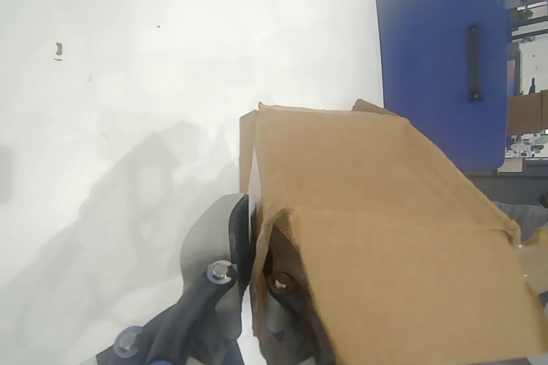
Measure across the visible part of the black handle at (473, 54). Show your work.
Actual size ~ 14.1 cm
Edge pixels: (473, 24), (475, 101)
Size in pixels = sqrt((475 - 473)**2 + (101 - 24)**2) = 77 px
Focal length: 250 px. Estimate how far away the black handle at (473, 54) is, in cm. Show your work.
Distance from the camera = focal length * actual size / size in pixels = 250 * 14.1 / 77 = 45.8 cm
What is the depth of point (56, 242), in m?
0.163
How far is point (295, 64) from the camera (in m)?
0.303
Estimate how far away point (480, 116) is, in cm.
45.7
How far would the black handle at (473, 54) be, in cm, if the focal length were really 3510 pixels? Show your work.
Distance from the camera = focal length * actual size / size in pixels = 3510 * 14.1 / 77 = 642.7 cm
